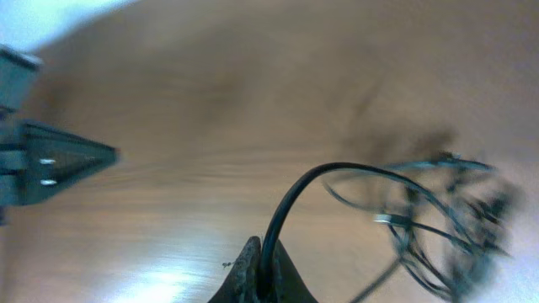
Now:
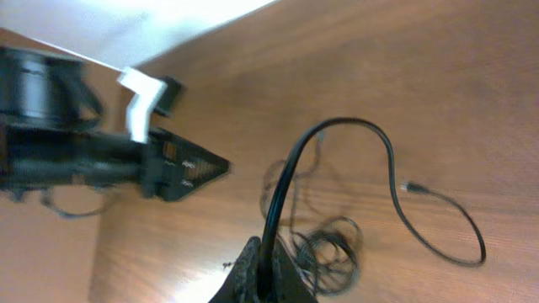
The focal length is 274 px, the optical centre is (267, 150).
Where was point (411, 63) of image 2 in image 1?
[332, 35]
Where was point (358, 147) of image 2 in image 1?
[288, 119]
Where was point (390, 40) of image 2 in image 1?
[313, 14]
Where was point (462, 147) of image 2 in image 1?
[378, 111]
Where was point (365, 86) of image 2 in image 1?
[292, 59]
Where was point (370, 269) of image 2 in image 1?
[305, 234]
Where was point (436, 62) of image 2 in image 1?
[353, 34]
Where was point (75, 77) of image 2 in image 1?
out of view
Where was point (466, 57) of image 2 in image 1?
[378, 28]
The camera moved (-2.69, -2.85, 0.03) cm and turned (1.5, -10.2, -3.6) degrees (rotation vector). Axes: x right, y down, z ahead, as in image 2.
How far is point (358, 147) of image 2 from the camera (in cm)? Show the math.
In image 1: (288, 119)
Lens distortion: small
Without the rotation = (288, 119) rotated by (-1.5, 10.2, 3.6) degrees = (340, 128)
Parallax in y = 128 - 147 = -19 px
Pixels from centre = 128 - 150 = -22 px
Depth = (focal length × move down - pixels from centre × move ahead) / parallax = (274 × (-2.85) - (-22) × 0.03) / (-19) = (-780.9 - (-0.66)) / (-19) = -780.24 / (-19) = 41.1 cm
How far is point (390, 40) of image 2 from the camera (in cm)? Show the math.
In image 1: (313, 14)
Lens distortion: small
Without the rotation = (313, 14) rotated by (-1.5, 10.2, 3.6) degrees = (373, 21)
Parallax in y = 21 - 40 = -19 px
Pixels from centre = 21 - 150 = -129 px
Depth = (focal length × move down - pixels from centre × move ahead) / parallax = (274 × (-2.85) - (-129) × 0.03) / (-19) = (-780.9 - (-3.87)) / (-19) = -777.03 / (-19) = 40.9 cm
